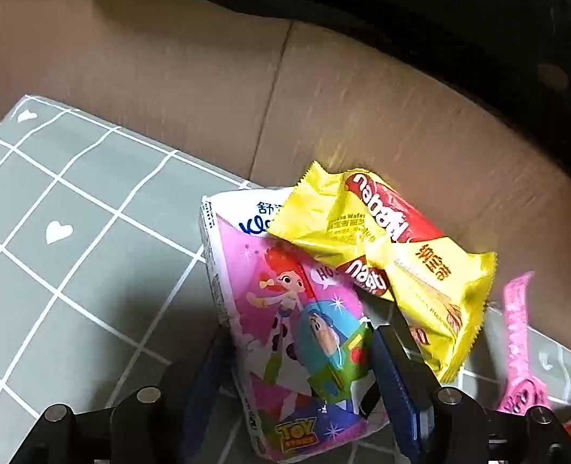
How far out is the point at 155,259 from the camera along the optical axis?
0.432 feet

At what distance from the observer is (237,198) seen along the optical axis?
122 mm

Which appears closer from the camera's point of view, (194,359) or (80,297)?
(194,359)

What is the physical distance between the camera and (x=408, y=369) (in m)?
0.083

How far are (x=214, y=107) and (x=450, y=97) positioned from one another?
0.334 feet

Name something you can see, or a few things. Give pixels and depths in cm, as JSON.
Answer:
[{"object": "green grid mat", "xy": [30, 291], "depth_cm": 10.7}, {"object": "yellow wafer wrapper", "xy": [394, 258], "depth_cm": 11.8}, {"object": "pink strip", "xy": [520, 344], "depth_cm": 11.0}, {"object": "pink Toy Story tissue pack", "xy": [298, 344], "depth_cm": 9.9}]

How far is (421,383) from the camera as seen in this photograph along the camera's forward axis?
3.04 inches

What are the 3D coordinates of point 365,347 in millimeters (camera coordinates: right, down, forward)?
(26, 38, 102)

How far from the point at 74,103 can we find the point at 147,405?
0.193 metres

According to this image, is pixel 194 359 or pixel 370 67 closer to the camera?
pixel 194 359

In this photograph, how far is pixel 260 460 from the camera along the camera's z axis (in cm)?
9.5

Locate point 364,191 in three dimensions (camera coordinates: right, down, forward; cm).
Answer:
(3.1, -1.6, 12.9)

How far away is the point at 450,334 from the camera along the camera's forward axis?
0.110m

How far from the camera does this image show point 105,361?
10.1cm

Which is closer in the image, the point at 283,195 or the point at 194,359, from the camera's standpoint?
the point at 194,359

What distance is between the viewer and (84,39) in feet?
0.446

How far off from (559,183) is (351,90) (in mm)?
98

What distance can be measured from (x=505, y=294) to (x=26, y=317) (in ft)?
0.656
